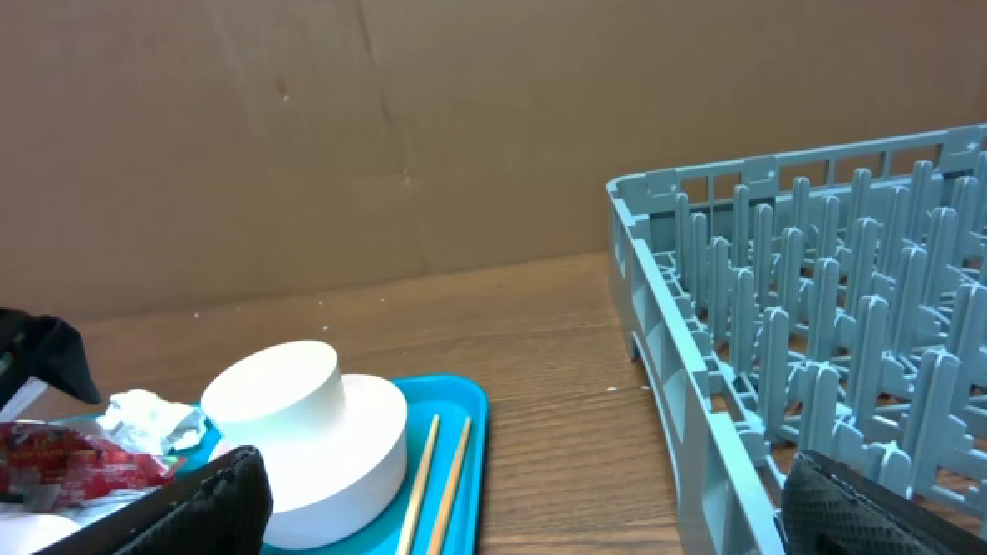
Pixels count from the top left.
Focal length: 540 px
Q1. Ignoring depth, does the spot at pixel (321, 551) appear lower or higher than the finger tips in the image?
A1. Lower.

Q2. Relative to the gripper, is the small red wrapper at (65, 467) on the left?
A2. Yes.

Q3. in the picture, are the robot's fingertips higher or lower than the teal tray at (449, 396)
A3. Lower.

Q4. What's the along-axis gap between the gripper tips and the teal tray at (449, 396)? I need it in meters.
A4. 0.265 m.

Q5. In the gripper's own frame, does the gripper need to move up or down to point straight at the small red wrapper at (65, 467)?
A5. Down.

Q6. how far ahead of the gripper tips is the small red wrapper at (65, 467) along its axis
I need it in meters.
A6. 0.197 m.

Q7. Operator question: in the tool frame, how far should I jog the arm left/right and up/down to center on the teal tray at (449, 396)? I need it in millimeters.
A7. 58 mm left, 180 mm down.

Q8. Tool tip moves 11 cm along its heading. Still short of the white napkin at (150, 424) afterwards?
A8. Yes.

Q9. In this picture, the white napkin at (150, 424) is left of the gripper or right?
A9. Left.

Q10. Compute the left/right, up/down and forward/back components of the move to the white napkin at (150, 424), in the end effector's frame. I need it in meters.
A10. 0.283 m left, 0.194 m down, 0.247 m forward.

